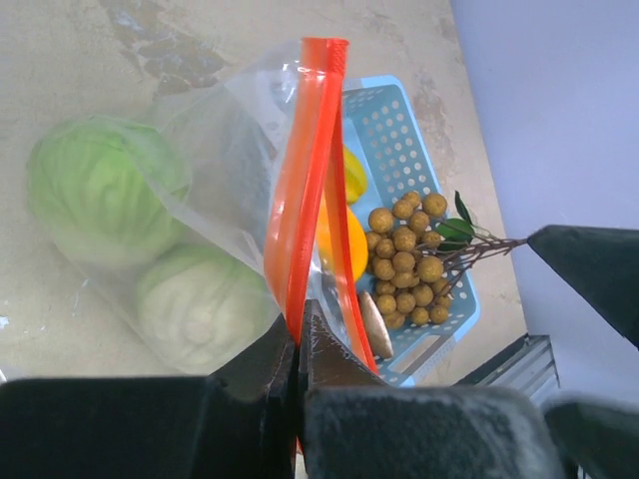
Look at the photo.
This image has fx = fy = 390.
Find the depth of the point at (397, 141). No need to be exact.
Depth: 45 cm.
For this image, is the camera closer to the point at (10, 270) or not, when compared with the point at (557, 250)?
nope
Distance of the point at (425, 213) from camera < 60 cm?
yep
